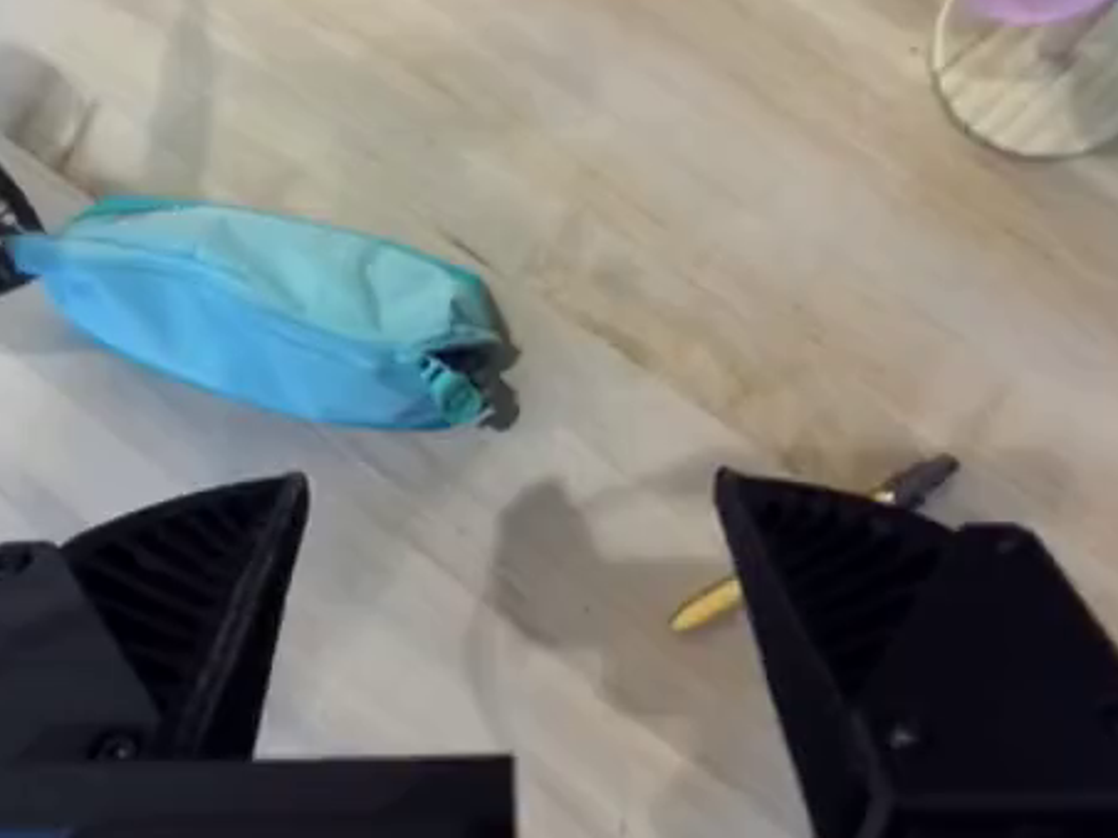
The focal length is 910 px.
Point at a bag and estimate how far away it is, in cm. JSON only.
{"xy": [283, 310], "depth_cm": 38.0}
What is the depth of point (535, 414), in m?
0.441
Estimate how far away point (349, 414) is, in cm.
39.9
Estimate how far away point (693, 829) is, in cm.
42.0
